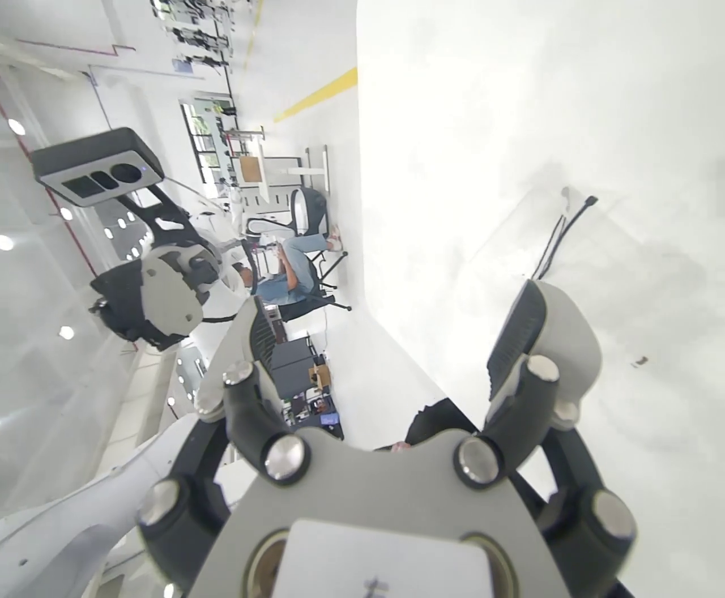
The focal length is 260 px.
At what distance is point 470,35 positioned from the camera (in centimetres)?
24.6

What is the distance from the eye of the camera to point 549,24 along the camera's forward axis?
0.187 m

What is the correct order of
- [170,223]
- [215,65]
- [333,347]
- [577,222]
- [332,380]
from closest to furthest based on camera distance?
1. [577,222]
2. [170,223]
3. [333,347]
4. [332,380]
5. [215,65]

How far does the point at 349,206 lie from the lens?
91.82 inches

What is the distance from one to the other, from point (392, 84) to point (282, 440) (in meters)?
0.450

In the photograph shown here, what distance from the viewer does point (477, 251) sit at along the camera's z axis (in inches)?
11.18

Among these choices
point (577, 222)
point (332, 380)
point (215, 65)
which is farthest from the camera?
point (215, 65)

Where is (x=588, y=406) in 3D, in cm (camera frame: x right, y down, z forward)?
(17.1, 10.6, 21.2)

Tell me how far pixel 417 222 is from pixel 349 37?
2110mm

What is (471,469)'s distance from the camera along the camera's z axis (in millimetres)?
54

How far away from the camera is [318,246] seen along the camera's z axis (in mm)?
2652

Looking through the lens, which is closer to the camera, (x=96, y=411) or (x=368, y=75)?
(x=368, y=75)

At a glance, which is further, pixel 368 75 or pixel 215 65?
pixel 215 65

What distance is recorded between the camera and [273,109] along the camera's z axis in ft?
13.253

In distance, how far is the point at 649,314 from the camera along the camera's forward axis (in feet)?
0.549

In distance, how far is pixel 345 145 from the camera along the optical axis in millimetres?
2150

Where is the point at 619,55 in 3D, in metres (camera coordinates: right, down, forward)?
(0.148, -0.141, 0.158)

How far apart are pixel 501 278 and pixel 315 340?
4799 mm

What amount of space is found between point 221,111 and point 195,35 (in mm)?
1224

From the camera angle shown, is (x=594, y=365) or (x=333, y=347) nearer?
(x=594, y=365)

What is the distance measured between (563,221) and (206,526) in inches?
10.04

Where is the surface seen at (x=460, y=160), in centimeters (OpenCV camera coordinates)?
(8.6, -13.3, 28.2)

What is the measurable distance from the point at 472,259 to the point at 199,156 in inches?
282.89
